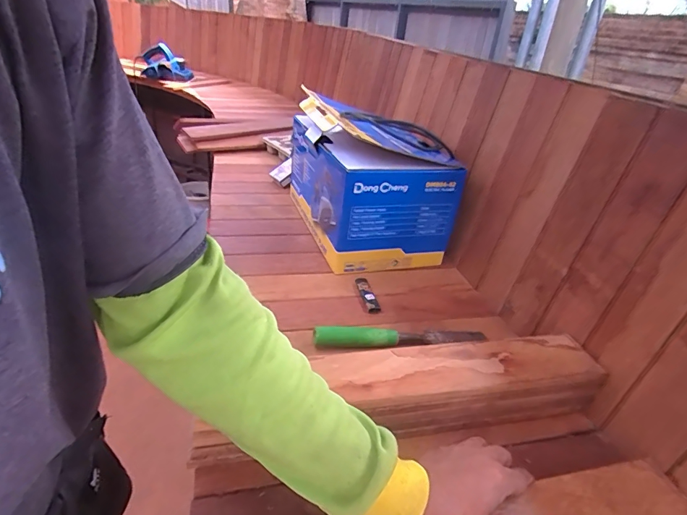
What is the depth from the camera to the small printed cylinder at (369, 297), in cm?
61.8
